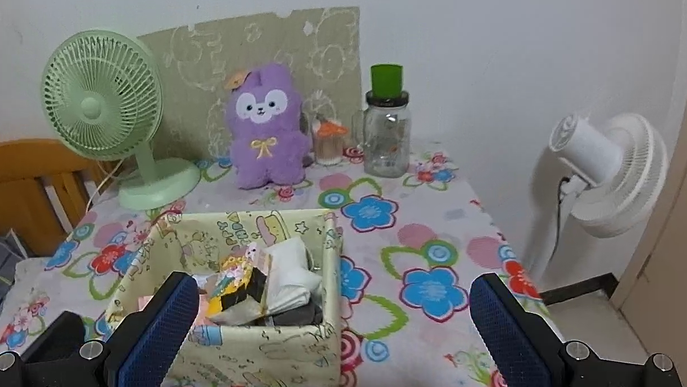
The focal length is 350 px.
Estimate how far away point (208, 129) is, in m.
0.697
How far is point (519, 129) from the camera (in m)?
0.731
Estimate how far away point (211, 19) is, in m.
0.588
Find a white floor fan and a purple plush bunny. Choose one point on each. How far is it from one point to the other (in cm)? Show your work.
White floor fan: pixel (619, 165), depth ≈ 54.7 cm
Purple plush bunny: pixel (268, 150), depth ≈ 57.6 cm
Difference across the image ≈ 70.9 cm
Depth difference = 57.6 − 54.7 = 2.9 cm
Total distance = √(difference across the image² + depth difference²) = √(70.9² + 2.9²) = 71.0 cm
